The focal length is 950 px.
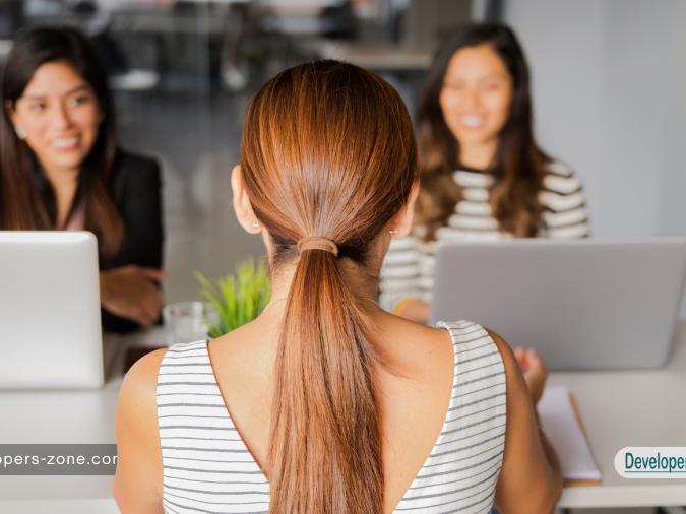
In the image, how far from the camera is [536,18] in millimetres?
4190

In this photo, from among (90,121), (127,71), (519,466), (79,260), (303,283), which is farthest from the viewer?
(127,71)

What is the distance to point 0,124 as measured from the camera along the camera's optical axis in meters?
2.42

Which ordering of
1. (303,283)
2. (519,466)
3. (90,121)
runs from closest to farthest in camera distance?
(303,283) → (519,466) → (90,121)

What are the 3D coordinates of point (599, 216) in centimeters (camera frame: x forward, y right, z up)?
(374, 101, 16)

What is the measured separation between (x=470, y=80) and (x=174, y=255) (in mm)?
2549

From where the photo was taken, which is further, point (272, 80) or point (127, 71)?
point (127, 71)

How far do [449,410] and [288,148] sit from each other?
38cm

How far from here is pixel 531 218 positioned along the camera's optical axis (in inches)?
95.8

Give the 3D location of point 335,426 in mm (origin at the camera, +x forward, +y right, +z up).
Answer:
(1086, -8, -194)

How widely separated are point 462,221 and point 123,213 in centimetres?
91

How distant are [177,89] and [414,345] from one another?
393cm

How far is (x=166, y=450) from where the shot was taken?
3.83 feet

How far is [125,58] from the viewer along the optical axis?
4.69 metres

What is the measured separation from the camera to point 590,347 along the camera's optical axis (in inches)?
72.0

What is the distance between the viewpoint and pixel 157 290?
213 cm

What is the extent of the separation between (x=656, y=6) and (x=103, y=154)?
1.93 m

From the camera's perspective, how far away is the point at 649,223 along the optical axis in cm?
331

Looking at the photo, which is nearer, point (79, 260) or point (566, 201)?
point (79, 260)

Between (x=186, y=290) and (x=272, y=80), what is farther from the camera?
(x=186, y=290)

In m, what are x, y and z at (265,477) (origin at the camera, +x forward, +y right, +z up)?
(1.13, -0.09, -0.26)

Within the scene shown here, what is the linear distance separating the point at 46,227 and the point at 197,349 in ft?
4.61

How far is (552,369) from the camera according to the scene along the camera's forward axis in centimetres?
185
